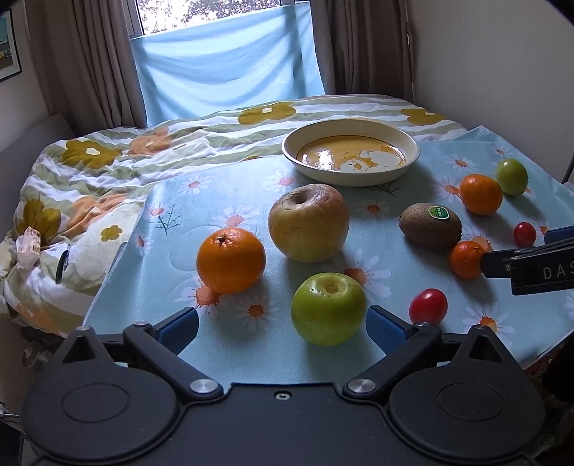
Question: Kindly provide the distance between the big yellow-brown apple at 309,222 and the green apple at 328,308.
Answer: Around 2.9 inches.

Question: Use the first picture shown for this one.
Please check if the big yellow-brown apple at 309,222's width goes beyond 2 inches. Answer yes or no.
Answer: Yes.

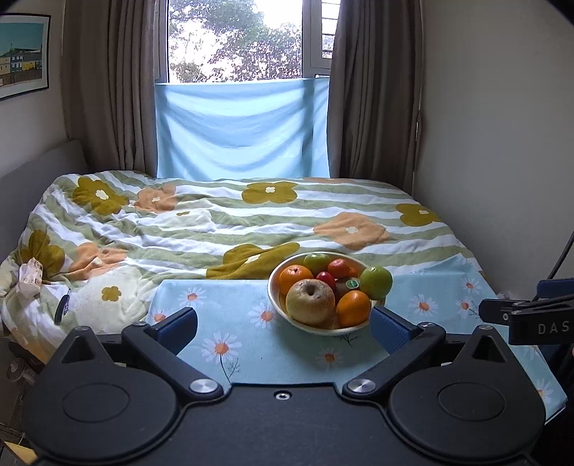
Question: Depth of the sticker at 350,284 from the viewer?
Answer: Around 17.1 inches.

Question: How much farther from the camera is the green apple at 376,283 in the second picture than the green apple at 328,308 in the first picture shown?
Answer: 9.4 inches.

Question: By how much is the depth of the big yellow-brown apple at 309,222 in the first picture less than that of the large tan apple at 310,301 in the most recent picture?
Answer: 6.4 inches.

